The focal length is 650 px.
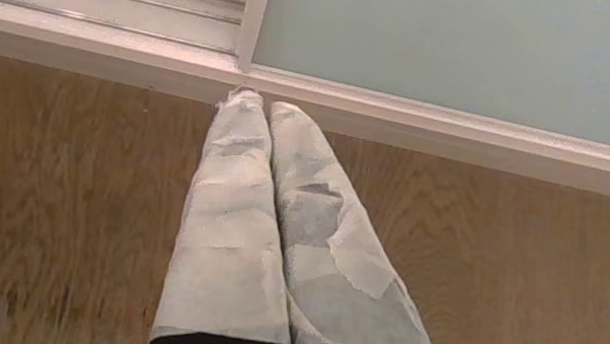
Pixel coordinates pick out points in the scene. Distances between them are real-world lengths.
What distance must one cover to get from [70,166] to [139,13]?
197mm

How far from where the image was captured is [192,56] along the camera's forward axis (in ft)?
2.415

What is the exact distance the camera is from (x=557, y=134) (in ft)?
2.599

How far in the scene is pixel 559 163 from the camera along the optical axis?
835 millimetres

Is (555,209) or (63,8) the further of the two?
(555,209)

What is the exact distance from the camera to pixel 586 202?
34.31 inches

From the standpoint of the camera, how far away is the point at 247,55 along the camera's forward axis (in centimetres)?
70.9

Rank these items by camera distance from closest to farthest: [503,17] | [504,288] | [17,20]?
[503,17]
[17,20]
[504,288]

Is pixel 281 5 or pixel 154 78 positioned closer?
pixel 281 5

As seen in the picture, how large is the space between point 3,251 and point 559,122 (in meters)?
0.632

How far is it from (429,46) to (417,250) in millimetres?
255

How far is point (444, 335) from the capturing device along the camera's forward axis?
2.519ft

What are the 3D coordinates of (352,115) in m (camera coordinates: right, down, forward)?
(0.053, -0.067, 0.792)

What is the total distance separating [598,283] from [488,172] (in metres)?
0.179

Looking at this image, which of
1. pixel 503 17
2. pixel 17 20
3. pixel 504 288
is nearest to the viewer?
pixel 503 17

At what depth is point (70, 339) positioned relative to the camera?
670mm

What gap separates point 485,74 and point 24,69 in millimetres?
530

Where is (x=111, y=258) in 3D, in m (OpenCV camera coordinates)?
(-0.217, 0.097, 0.710)

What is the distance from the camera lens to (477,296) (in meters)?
0.793

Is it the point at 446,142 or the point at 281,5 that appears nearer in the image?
the point at 281,5

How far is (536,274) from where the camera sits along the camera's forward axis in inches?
32.33

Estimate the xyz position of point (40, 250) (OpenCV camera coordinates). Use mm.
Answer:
(-296, 88, 693)

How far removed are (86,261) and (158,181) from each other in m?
0.124
